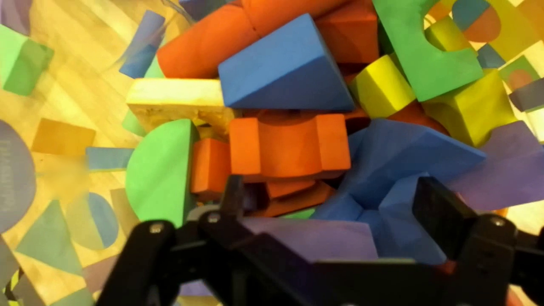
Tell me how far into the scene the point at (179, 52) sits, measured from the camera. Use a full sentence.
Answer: Seen from the camera, the point at (179, 52) lies at a depth of 217mm.
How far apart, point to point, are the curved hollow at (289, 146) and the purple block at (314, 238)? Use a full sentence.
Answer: The real-world distance between the curved hollow at (289, 146) and the purple block at (314, 238) is approximately 71mm.
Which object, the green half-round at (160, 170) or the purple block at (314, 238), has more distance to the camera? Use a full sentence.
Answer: Between the green half-round at (160, 170) and the purple block at (314, 238), the one lying at greater depth is the green half-round.
